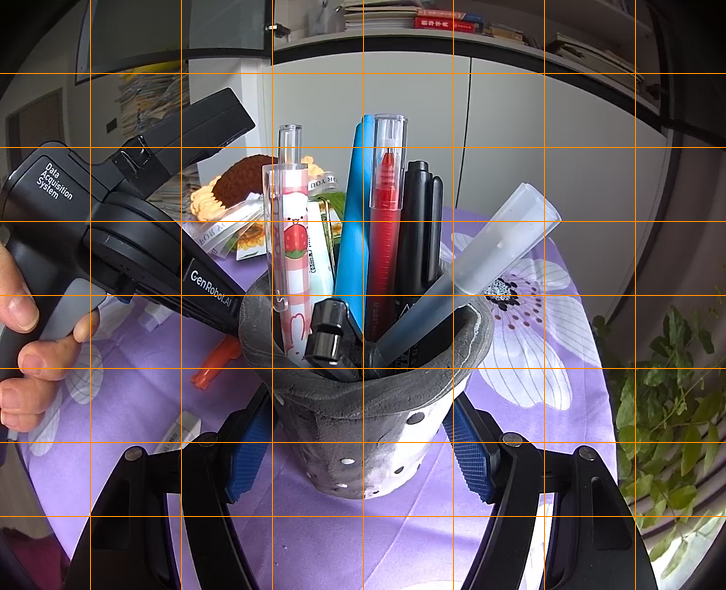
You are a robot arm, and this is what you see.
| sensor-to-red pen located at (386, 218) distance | 8.4 centimetres |
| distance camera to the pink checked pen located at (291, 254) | 7.3 centimetres |
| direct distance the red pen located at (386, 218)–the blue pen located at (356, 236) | 1.2 centimetres |
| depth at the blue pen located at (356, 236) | 9.0 centimetres |
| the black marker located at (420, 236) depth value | 8.1 centimetres |
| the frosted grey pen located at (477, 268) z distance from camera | 5.5 centimetres |
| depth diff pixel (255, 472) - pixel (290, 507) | -3.1 centimetres |
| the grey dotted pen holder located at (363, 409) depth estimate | 5.3 centimetres |
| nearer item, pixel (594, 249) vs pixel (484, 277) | pixel (484, 277) |
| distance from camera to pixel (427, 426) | 7.2 centimetres |
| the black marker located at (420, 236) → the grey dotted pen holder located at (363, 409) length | 5.3 centimetres |
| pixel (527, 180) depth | 49.3 centimetres |
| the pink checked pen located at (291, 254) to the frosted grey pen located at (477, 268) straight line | 4.7 centimetres |
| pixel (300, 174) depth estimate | 6.6 centimetres |
